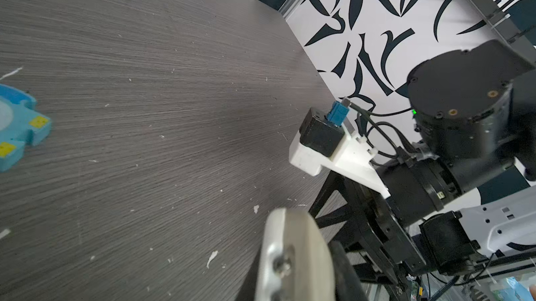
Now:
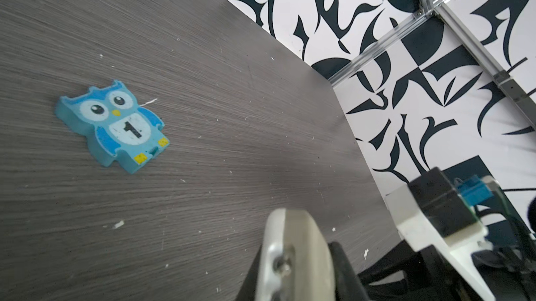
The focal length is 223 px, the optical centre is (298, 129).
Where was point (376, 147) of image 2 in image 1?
[339, 75]
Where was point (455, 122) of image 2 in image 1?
[412, 31]
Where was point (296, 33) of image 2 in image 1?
out of view
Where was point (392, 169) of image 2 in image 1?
[357, 94]
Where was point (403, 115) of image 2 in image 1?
[362, 35]
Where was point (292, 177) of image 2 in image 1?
[245, 126]
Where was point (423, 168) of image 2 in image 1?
[387, 86]
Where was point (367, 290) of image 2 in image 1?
[326, 217]
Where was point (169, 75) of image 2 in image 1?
[35, 33]
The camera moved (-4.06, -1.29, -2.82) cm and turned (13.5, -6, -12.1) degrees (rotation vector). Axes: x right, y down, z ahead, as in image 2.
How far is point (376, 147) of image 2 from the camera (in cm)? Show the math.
Match in image 1: (339, 75)
Lens distortion: small
With the camera's turn undone = (339, 75) rotated by (-13.5, 6, 12.1) degrees = (367, 140)
Parallax in x = 367 - 376 = -9 px, too small to triangulate
Depth by eye ≈ 81.8 cm
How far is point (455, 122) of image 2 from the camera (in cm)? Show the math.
Match in image 1: (412, 31)
Lens distortion: small, but non-square pixels can throw off triangulation
Depth by eye ≈ 69.4 cm
